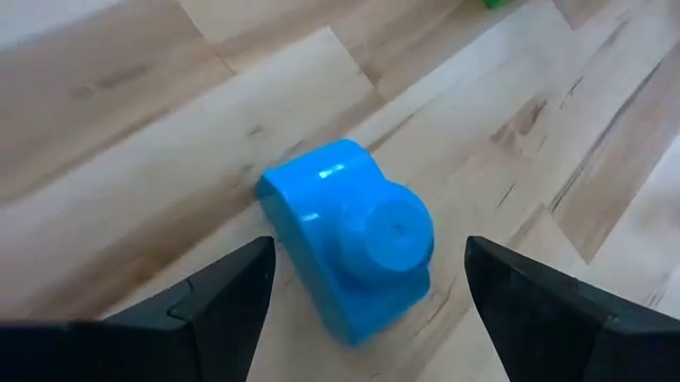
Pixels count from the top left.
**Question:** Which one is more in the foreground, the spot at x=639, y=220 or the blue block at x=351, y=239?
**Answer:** The blue block at x=351, y=239 is in front.

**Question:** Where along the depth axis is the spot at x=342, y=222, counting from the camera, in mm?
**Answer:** Somewhere near 90 millimeters.

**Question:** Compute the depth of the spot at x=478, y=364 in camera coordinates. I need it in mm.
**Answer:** Its depth is about 150 millimeters.

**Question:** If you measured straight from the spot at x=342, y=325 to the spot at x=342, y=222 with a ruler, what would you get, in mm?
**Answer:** It comes to 33 millimeters.

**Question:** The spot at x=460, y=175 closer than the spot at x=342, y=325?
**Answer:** No.

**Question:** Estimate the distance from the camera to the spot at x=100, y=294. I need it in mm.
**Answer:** The spot at x=100, y=294 sits about 107 millimeters away.

